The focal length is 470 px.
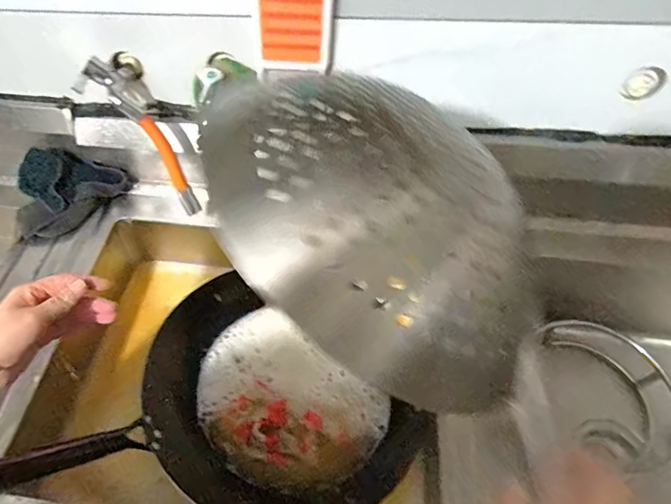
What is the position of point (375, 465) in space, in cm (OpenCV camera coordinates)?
(5.1, 30.0, 67.3)

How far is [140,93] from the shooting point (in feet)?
2.17

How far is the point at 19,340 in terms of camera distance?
41.0 centimetres

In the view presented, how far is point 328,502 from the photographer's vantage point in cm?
65.3

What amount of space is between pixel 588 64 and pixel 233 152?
1.688ft

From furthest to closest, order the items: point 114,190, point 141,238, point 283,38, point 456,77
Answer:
point 141,238, point 114,190, point 456,77, point 283,38

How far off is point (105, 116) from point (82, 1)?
0.619ft

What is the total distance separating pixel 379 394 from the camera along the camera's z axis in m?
0.74

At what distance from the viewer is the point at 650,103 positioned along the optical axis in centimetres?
70.4

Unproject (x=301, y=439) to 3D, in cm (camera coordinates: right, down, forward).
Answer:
(-5.4, 27.7, 69.1)

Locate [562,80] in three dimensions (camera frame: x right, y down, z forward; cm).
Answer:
(30.5, -23.6, 69.0)

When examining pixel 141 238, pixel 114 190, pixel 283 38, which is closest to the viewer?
pixel 283 38

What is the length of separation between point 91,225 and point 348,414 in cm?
51.3

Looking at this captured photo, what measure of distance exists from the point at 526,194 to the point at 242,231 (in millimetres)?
473

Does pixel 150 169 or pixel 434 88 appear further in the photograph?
pixel 150 169

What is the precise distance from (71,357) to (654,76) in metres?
0.94

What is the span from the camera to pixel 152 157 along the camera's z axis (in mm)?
753

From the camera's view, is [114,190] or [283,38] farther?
[114,190]

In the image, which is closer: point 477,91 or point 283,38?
point 283,38

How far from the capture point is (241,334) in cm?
78.1

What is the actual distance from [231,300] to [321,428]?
0.25 m

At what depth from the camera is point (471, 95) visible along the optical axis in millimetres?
699

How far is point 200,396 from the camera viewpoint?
0.72 metres
